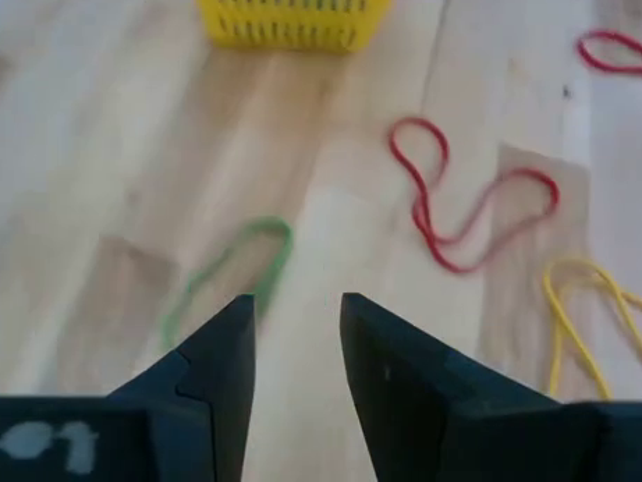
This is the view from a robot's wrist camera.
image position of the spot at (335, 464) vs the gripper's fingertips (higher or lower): lower
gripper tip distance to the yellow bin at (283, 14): 18.5 cm
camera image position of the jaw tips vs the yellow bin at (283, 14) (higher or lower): lower
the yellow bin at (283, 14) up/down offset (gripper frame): 8.4 cm up
